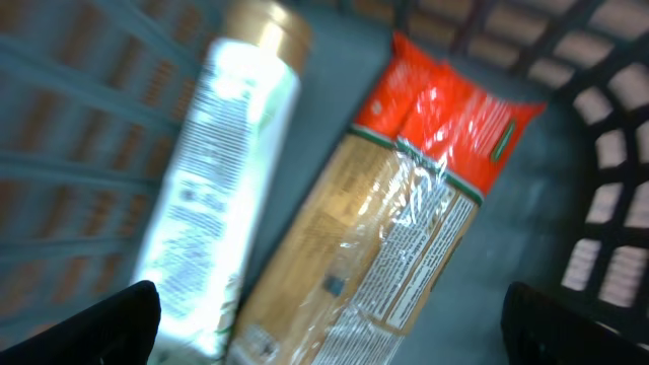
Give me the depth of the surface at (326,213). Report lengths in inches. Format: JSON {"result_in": 7.5}
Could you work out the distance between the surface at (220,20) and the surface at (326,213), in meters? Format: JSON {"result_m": 0.132}
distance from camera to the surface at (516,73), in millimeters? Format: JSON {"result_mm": 183}
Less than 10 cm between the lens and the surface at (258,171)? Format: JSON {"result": false}
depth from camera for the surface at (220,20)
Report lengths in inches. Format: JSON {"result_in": 7.8}
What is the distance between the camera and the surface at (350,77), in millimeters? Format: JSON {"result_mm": 209}
